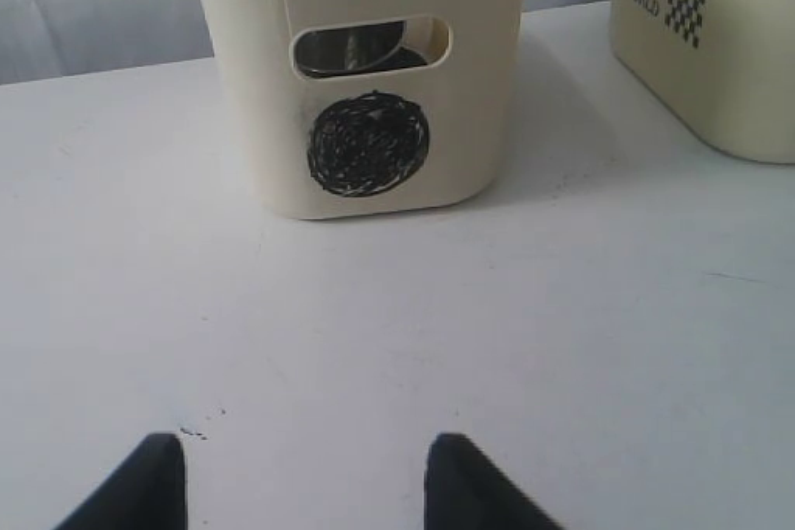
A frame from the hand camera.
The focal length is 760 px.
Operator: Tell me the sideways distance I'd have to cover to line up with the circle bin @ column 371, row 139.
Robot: 3.9 cm right.
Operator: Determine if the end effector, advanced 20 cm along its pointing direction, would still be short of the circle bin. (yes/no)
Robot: Yes.
